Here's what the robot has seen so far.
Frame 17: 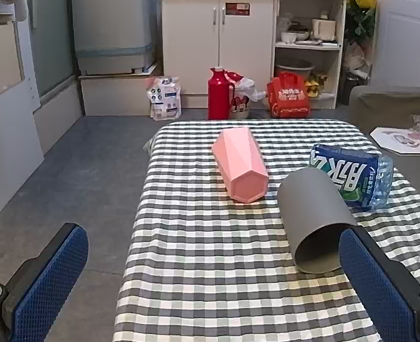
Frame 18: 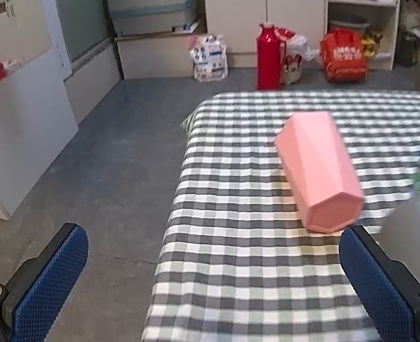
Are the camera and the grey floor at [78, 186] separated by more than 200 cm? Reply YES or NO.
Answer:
NO
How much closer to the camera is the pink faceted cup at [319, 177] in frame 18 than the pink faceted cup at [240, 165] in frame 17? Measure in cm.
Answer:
14.9
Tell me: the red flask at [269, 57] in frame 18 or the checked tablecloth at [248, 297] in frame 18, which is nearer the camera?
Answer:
checked tablecloth
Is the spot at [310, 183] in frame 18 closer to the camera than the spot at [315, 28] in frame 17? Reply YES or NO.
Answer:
YES
